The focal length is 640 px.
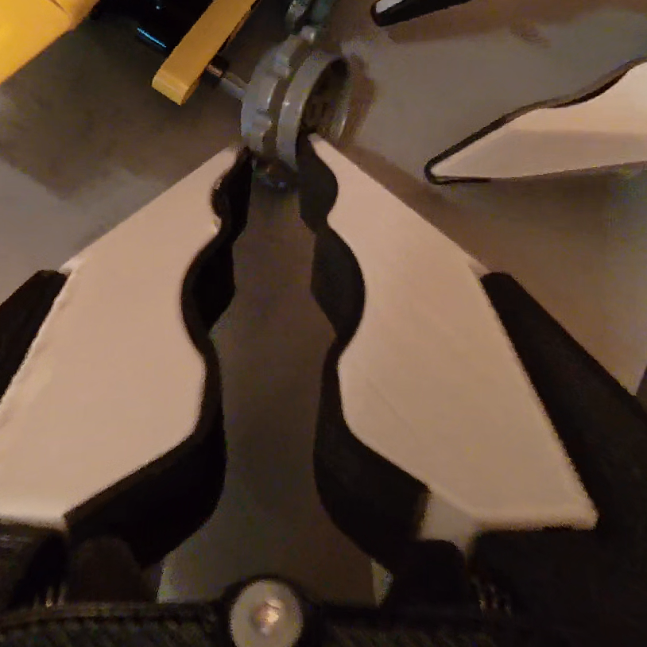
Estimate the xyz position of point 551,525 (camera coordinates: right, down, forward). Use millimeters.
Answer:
(22, 19, 69)

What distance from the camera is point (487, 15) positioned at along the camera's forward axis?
0.664 feet

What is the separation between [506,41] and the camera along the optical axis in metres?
0.203

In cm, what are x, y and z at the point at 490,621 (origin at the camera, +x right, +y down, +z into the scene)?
(1.3, 2.3, 5.8)

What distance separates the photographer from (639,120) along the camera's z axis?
0.456 feet

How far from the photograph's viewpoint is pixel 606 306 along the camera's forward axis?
19.9cm

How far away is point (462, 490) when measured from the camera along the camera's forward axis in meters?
0.071

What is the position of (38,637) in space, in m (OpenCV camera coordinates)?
(-0.023, 0.024, 0.054)

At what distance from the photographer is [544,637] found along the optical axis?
0.189 feet

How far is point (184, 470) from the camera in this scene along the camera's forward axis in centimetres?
7.2

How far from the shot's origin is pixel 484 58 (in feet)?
0.651

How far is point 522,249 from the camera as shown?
0.191 m
